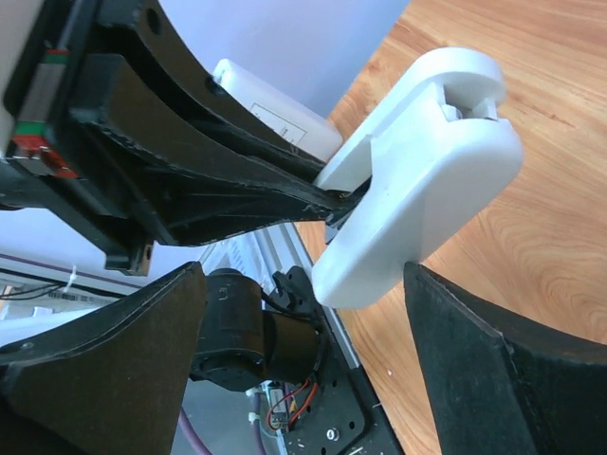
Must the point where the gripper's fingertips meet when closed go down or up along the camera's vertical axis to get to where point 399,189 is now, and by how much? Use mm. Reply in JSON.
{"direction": "up", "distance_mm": 28}

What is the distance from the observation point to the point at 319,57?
0.538m

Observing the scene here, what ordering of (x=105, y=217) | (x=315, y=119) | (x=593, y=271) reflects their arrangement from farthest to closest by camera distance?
(x=315, y=119) → (x=593, y=271) → (x=105, y=217)

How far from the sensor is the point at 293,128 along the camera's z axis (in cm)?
45.3

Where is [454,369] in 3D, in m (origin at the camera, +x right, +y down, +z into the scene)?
(0.037, 0.035, 0.100)

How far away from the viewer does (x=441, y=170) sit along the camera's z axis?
4.39 inches

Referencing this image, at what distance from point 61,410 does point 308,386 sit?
1.149 ft

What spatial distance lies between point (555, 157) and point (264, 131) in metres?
0.229

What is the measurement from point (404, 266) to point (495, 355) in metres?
0.070

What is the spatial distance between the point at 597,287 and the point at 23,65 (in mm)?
296

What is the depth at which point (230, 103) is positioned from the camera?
15.8 cm

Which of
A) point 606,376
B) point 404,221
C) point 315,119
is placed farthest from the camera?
point 315,119

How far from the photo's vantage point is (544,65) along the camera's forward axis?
31.4 cm

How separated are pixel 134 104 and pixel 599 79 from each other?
310 millimetres

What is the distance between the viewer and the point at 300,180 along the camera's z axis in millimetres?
174

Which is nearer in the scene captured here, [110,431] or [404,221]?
[110,431]

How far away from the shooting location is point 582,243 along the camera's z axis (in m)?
0.255

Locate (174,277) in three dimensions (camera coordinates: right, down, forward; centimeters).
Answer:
(-4.0, 1.6, 12.9)

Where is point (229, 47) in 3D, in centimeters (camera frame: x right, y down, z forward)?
(-9.1, -22.4, 50.6)

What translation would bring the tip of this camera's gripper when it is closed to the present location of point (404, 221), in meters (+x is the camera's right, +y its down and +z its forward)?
(0.030, -0.019, -0.023)

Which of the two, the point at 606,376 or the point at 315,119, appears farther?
the point at 315,119

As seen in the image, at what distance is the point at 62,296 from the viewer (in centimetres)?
61.2

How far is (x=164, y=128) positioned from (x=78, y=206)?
0.128 ft

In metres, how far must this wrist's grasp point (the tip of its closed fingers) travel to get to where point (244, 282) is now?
0.200

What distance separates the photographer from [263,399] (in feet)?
1.455

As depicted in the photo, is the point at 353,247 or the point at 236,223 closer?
the point at 353,247

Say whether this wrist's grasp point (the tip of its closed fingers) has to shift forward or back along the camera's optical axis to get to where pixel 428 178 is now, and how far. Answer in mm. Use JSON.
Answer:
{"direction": "back", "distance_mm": 36}
